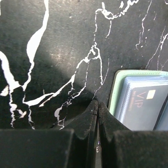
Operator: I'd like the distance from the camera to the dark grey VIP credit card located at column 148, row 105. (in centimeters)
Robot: About 16.5 cm.
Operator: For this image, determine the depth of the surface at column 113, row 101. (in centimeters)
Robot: Roughly 15.5 cm.
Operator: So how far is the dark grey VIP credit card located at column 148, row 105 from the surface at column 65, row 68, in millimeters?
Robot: Looks like 106 mm.
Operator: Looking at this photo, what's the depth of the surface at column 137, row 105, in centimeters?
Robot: Depth: 16.1 cm.
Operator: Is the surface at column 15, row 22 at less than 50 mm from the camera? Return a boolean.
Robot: false
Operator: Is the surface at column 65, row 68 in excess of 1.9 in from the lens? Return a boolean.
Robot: true
